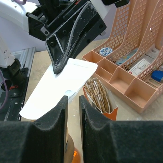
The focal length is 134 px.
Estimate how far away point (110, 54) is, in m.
0.595
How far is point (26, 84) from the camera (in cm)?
68.8
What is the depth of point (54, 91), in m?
0.184
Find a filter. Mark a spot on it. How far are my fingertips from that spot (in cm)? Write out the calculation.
Where the fingertips would meet: at (73, 97), depth ≈ 15.0 cm
Filter: at (62, 85), depth ≈ 17.7 cm
Ahead = object depth − fingertip depth = 17.7 − 15.0 = 2.7 cm
Right of the fingertips ≈ -1.5 cm
Down from the fingertips ≈ -1.3 cm
Total distance = √(ahead² + right² + down²) = √(2.7² + (-1.5)² + (-1.3)²) = 3.4 cm
